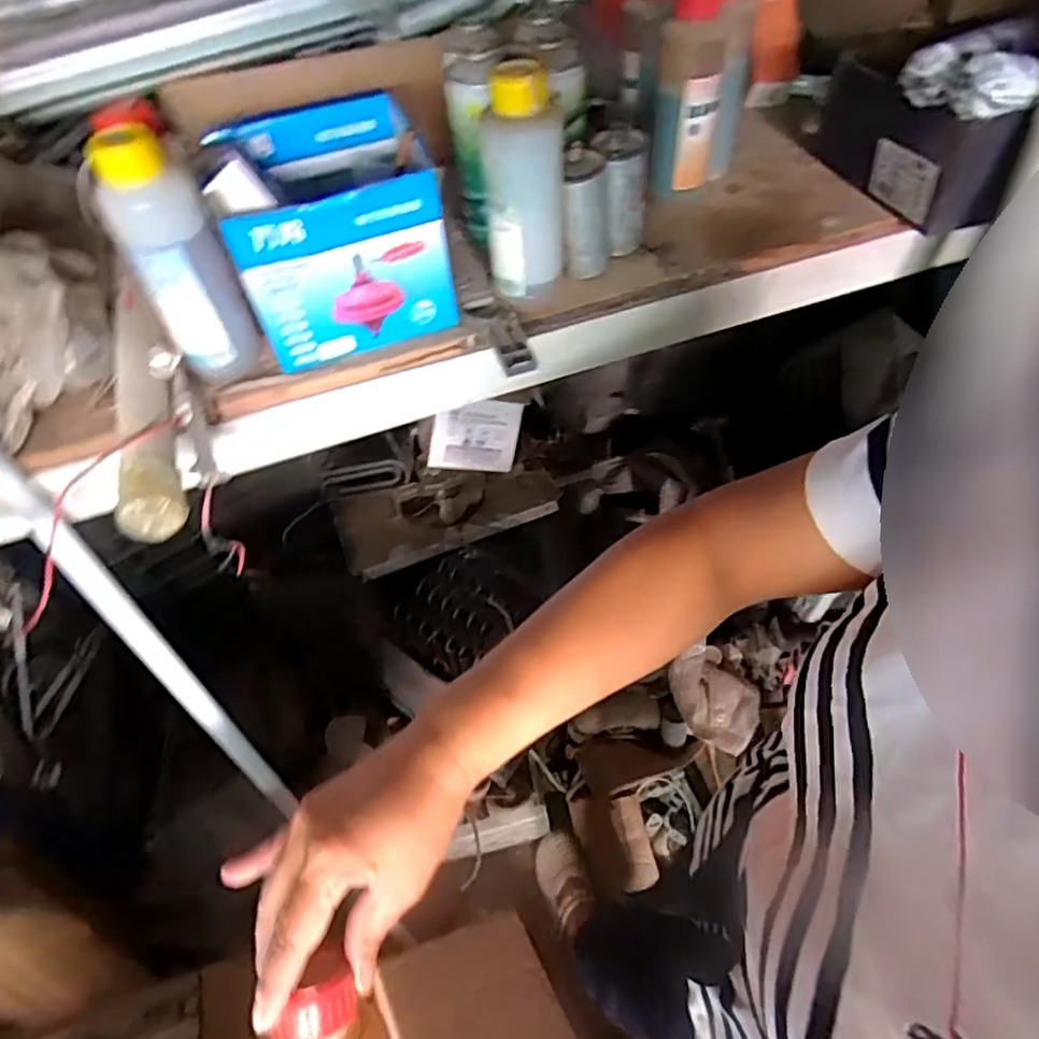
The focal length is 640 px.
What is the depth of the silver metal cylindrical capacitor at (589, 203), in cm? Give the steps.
Opposite edges: (581, 143), (585, 280)
Actual span: about 13.0 cm
Apparent span = sqrt((585 - 581)^2 + (280 - 143)^2) = 137 px
Distance = focal length * actual span / apparent span = 640 * 13.0 / 137 = 60.7 cm
